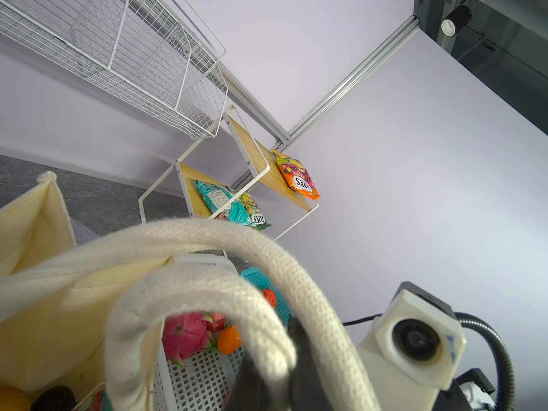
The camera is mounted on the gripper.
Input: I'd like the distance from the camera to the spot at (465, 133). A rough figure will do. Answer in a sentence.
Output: Its depth is about 68 cm.
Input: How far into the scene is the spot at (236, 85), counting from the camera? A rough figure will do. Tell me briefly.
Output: Roughly 59 cm.
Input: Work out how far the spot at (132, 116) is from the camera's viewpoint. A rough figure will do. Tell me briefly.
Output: Around 55 cm.
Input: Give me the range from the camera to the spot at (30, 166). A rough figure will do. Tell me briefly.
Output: About 46 cm from the camera.
